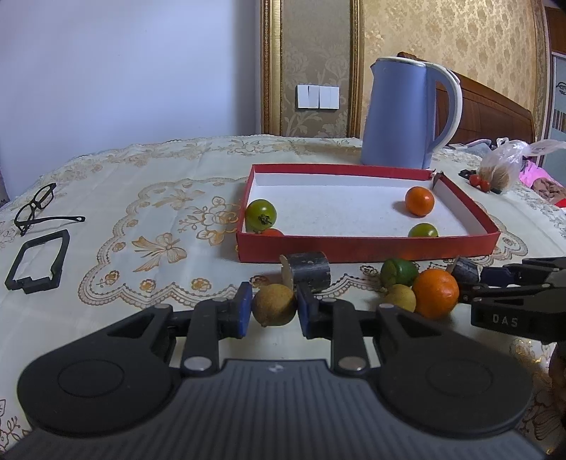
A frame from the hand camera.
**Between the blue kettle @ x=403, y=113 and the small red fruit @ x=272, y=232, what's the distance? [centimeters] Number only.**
34.9

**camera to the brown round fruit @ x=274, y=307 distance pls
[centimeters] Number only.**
12.9

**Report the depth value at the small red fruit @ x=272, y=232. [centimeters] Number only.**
25.3

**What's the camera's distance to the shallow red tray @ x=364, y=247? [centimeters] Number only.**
23.8

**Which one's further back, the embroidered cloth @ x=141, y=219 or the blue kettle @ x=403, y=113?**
blue kettle

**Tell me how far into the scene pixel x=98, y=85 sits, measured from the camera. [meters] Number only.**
0.718

